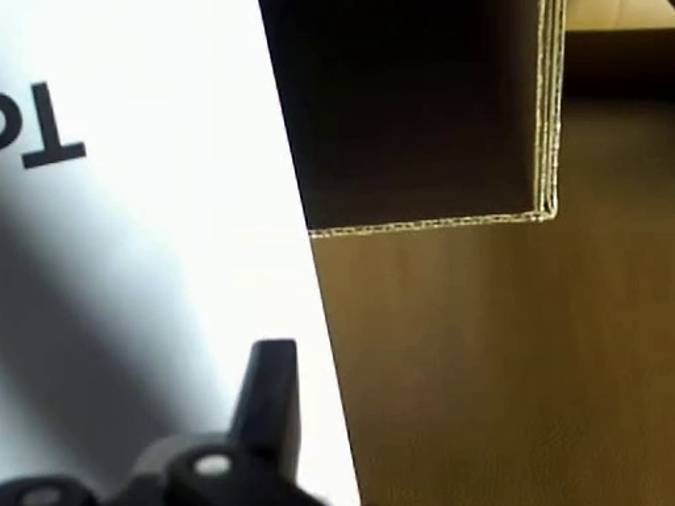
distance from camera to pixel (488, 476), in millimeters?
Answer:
333 mm.
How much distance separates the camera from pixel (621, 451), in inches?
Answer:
13.3 in.
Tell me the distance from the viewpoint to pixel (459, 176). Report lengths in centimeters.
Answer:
32.3 cm.
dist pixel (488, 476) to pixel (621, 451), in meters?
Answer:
0.050 m.
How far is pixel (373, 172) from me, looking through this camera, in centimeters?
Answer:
33.0 cm.
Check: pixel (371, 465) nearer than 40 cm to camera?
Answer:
Yep.
